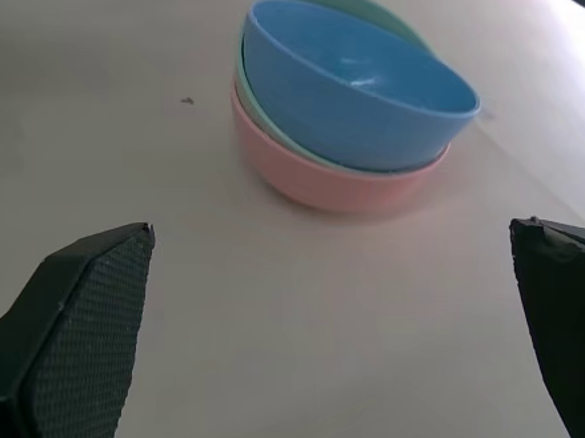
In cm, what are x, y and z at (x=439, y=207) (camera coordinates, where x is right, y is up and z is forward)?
(9.4, 0.8, 33.8)

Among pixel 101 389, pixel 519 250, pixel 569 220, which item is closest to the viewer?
pixel 101 389

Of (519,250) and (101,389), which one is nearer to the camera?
(101,389)

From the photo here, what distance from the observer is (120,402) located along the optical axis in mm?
85

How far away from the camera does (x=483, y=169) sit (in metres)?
0.381

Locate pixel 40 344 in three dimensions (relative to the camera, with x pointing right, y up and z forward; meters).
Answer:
(-0.030, -0.015, 0.062)

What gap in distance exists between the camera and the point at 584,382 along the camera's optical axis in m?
0.078

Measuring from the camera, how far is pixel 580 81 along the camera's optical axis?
52.5 centimetres

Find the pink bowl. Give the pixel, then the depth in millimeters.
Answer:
(325,181), 274 millimeters

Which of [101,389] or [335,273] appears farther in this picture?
[335,273]

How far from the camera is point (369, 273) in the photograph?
0.284 m

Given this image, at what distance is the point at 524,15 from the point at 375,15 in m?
0.401

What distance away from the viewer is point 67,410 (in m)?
0.066

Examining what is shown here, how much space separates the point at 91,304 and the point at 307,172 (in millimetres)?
205

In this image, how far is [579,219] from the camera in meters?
0.368

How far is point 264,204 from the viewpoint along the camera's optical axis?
298 mm

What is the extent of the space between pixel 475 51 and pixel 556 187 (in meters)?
0.194

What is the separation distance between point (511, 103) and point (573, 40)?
0.228 m
